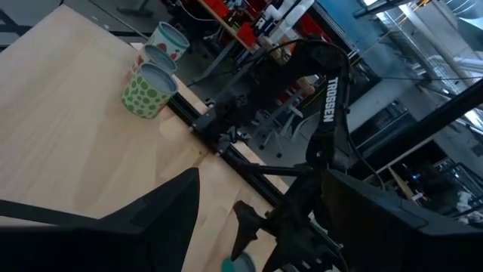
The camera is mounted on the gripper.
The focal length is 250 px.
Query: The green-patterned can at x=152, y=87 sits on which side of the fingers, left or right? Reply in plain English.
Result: Left, that's it.
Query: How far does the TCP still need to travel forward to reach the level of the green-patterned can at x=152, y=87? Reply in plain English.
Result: 25.1 cm or so.
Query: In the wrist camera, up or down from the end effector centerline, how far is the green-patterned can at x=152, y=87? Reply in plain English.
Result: About 0.6 cm up.
